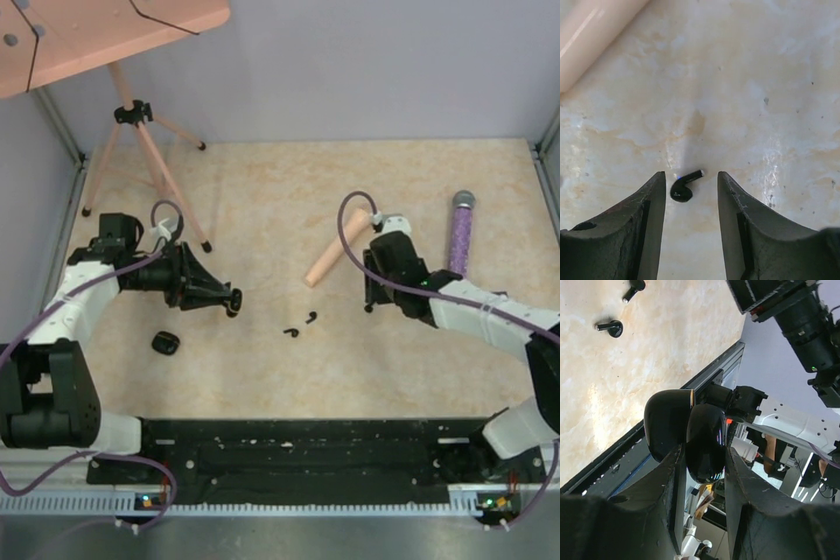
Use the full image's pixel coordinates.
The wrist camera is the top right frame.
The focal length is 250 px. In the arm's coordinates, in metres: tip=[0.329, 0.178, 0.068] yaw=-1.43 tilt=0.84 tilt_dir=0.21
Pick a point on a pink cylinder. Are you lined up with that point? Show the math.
Pink cylinder: at (577, 46)
Where the gripper would land if it went straight down: (697, 164)
Gap right in the image ~ -0.083 m
Gap up in the image ~ 0.085 m
Image right, in the arm's axes = (cos(yaw), sin(yaw)) = (cos(-1.43), sin(-1.43)) = (0.140, -0.990)
Image up, in the arm's axes = (-sin(yaw), cos(yaw)) = (0.990, 0.140)
Move = gap right * image right + gap up * image up = -0.083 * (0.140, -0.990) + 0.085 * (0.990, 0.140) = (0.073, 0.094) m
Target = tip + move = (0.329, 0.178) + (0.073, 0.094) = (0.402, 0.272) m
Length of the move = sqrt(0.073**2 + 0.094**2) = 0.119 m
Lined up (within 0.02 m)? 0.119 >= 0.02, so no
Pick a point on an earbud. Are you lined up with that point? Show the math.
Earbud: at (682, 190)
Where the gripper would land if it went straight down: (697, 164)
Gap right in the image ~ -0.012 m
Gap up in the image ~ -0.021 m
Image right, in the arm's axes = (cos(yaw), sin(yaw)) = (cos(-1.43), sin(-1.43)) = (0.140, -0.990)
Image up, in the arm's axes = (-sin(yaw), cos(yaw)) = (0.990, 0.140)
Move = gap right * image right + gap up * image up = -0.012 * (0.140, -0.990) + (-0.021) * (0.990, 0.140) = (-0.022, 0.009) m
Target = tip + move = (0.329, 0.178) + (-0.022, 0.009) = (0.307, 0.187) m
Length of the move = sqrt((-0.022)**2 + 0.009**2) = 0.024 m
Lined up (within 0.02 m)? 0.024 >= 0.02, so no
